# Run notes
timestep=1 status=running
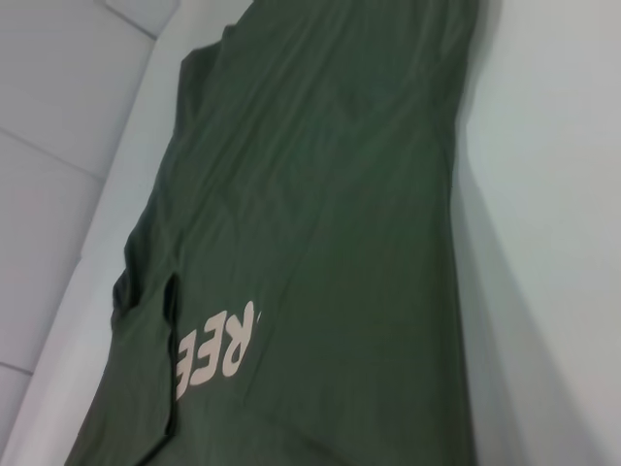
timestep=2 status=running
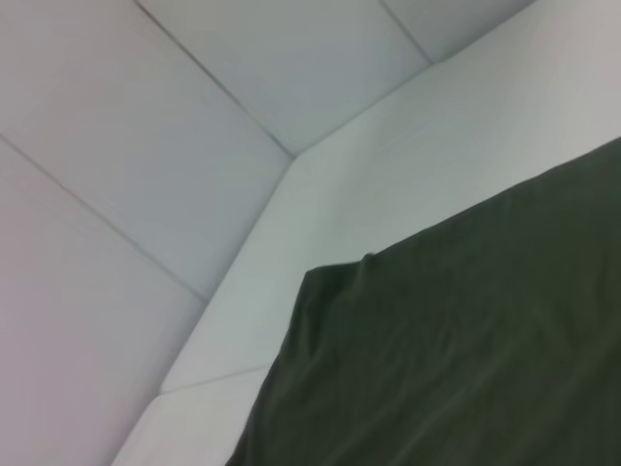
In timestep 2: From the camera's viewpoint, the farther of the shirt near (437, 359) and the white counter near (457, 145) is the white counter.
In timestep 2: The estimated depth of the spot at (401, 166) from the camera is 82.6 centimeters.
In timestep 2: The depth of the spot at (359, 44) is 104.3 centimeters.
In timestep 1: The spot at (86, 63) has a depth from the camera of 123.5 centimeters.
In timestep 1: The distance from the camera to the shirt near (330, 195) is 38.1 centimeters.
